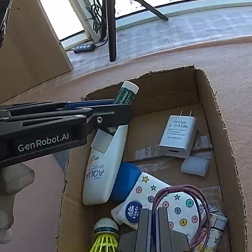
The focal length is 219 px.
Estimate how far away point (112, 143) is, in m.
0.264
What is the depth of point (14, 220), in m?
0.302
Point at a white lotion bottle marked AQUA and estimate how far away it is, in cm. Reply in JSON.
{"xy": [103, 167], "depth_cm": 24.6}
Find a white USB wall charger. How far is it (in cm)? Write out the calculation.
Position in the image: (178, 135)
Edges: (172, 156), (184, 115)
Span in pixels = √((184 − 172)² + (156 − 115)²) = 43 px
Physical span ≈ 5.2 cm
Depth = focal length × physical span ÷ span in pixels = 219 × 5.2 ÷ 43 = 26.5 cm
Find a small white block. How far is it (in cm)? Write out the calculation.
Position in the image: (194, 166)
Edges: (181, 163), (208, 168)
Span in pixels = √((208 − 181)² + (168 − 163)²) = 27 px
Physical span ≈ 3.2 cm
Depth = focal length × physical span ÷ span in pixels = 219 × 3.2 ÷ 27 = 26.0 cm
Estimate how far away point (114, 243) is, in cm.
21.3
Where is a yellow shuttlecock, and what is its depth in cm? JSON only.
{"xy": [102, 239], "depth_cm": 21.1}
